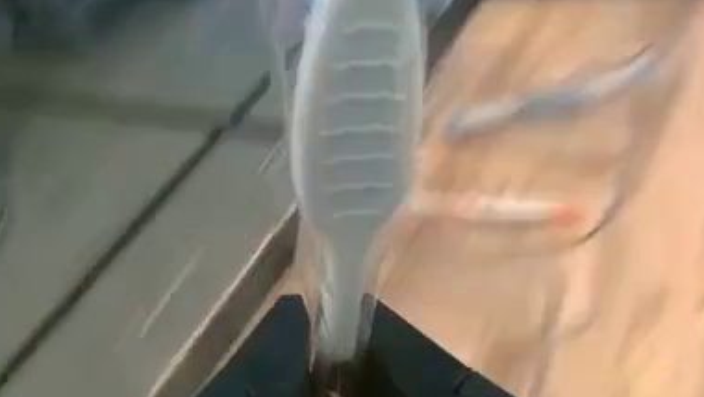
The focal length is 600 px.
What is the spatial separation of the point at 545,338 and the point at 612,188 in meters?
0.152

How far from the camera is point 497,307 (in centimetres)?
45.9

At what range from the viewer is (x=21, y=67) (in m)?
3.686

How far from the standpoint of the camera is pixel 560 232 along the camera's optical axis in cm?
49.2

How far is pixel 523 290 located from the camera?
462 mm

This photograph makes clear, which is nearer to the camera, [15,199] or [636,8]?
[636,8]

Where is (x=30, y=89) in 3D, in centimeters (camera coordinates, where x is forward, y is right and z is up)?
(347.5, -197.0, 66.7)

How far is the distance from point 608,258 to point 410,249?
150mm

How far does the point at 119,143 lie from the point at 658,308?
268.0cm

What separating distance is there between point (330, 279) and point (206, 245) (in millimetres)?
2130

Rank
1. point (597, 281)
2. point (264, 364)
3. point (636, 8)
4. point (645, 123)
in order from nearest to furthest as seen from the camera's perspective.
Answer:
point (264, 364), point (597, 281), point (645, 123), point (636, 8)

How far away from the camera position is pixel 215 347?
494 mm

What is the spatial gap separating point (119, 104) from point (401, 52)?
3.255 meters

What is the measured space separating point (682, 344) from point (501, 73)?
350 millimetres

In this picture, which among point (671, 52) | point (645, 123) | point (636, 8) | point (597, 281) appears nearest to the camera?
point (597, 281)

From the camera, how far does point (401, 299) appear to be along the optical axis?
486 millimetres

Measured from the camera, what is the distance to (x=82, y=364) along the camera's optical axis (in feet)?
6.156

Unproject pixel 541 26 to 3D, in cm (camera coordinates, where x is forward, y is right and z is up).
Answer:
(70.6, 20.9, 19.1)

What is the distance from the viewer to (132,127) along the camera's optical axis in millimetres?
2826

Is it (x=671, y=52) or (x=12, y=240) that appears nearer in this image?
(x=671, y=52)

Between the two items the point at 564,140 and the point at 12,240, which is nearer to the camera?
the point at 564,140

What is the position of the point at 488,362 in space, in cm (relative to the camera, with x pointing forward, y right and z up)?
(42.8, 9.3, -11.4)

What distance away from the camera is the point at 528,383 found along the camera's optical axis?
41.0 centimetres
